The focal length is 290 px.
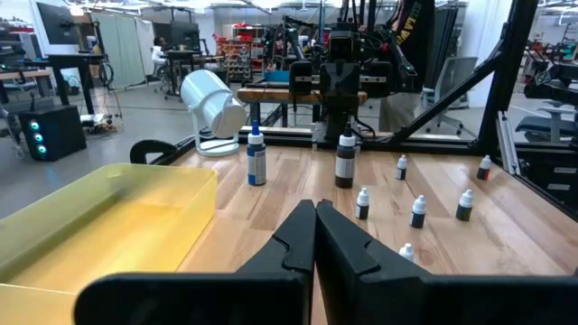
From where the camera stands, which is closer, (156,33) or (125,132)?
(125,132)

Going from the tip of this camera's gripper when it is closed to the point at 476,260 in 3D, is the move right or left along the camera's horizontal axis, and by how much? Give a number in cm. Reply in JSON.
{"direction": "right", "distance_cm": 22.3}

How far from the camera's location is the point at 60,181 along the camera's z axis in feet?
7.707

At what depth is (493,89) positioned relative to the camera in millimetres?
712

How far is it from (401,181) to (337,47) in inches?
11.45

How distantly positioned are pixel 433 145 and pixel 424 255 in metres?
0.462

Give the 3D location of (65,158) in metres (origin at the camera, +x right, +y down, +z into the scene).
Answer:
(-2.179, -0.065, 2.790)

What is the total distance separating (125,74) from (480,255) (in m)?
4.842

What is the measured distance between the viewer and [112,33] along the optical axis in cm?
395.0

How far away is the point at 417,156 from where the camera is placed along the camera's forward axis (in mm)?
728

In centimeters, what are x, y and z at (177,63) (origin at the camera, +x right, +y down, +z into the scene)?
(-166.7, -148.7, 425.9)

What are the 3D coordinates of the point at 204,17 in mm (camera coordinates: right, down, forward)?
(-1242, -2112, 4155)

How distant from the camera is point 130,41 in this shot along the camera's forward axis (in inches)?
162.40

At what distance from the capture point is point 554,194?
2.584 feet

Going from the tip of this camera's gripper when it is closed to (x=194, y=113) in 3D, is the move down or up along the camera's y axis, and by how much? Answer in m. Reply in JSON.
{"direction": "up", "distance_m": 0.140}

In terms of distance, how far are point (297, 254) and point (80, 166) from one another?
317.2 cm

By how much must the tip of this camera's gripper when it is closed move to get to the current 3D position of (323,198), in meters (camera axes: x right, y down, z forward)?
(0.047, 0.039, 0.403)

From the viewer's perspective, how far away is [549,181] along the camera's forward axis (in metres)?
0.778

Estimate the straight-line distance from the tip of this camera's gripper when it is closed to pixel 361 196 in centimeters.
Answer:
35.8

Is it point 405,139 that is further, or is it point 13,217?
point 405,139

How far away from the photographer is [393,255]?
66 mm

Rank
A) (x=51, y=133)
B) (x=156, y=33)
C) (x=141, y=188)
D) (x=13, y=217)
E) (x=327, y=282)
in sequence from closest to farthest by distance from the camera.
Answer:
(x=327, y=282)
(x=13, y=217)
(x=141, y=188)
(x=51, y=133)
(x=156, y=33)

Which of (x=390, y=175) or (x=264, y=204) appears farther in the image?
(x=390, y=175)

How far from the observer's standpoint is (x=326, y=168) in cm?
63.7

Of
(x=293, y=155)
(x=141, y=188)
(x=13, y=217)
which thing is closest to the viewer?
(x=13, y=217)

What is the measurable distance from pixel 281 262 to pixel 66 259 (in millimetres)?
417

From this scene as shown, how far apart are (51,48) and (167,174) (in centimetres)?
342.2
